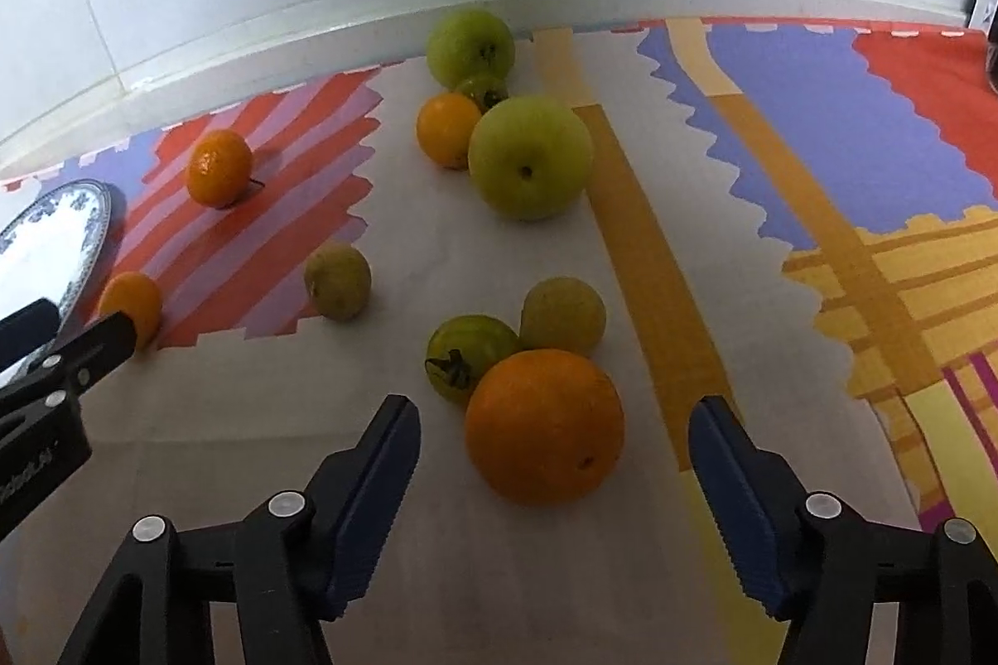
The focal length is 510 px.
Measure the width of the small orange at x=544, y=422 from the image.
(A) 1.9 cm
(B) 3.9 cm
B
Depth of the small orange at x=544, y=422 from the viewer?
(A) 2.1 cm
(B) 3.7 cm
(C) 11.5 cm
(D) 6.5 cm
C
